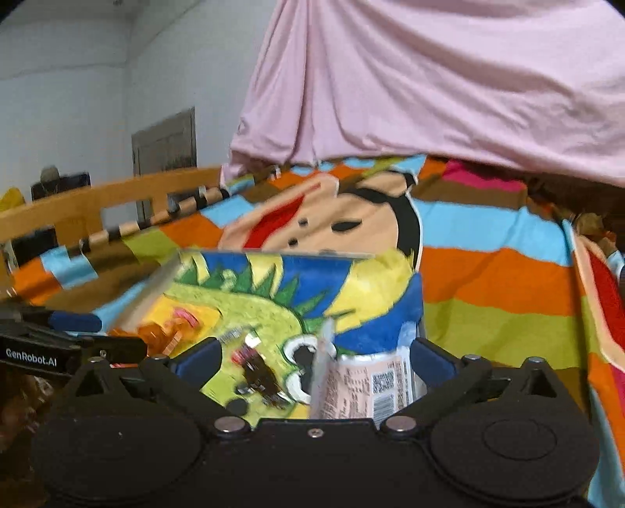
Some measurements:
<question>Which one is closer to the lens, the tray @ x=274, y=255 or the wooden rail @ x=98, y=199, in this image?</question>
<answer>The tray.</answer>
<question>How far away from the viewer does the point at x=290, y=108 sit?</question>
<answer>76.6 centimetres.</answer>
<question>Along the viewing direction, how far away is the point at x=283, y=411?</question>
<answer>23.3 centimetres.</answer>
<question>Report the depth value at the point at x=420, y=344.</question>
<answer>12.1 centimetres.</answer>
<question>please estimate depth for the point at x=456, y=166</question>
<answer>45.6 centimetres.</answer>
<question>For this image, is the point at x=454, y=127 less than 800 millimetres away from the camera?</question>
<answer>Yes.</answer>
